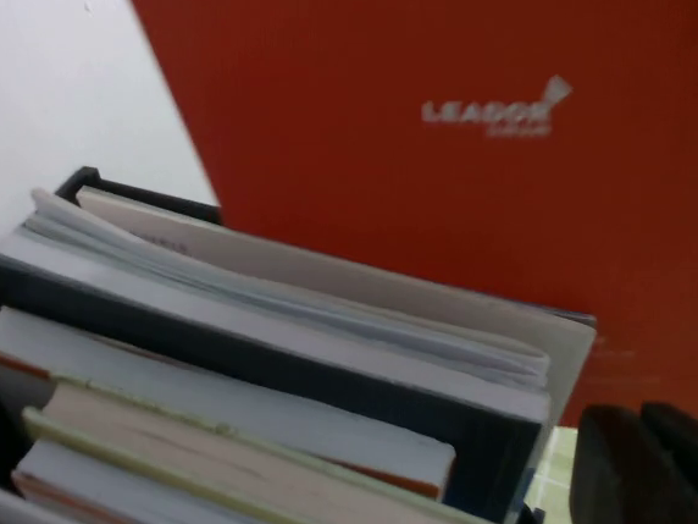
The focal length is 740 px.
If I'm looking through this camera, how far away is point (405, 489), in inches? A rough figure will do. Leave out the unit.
10
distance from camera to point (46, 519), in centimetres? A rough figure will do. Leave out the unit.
23
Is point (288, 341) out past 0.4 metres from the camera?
Nope
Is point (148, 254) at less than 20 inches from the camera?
Yep
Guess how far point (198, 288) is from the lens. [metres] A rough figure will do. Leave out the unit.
0.29
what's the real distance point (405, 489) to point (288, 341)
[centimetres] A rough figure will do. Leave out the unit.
7
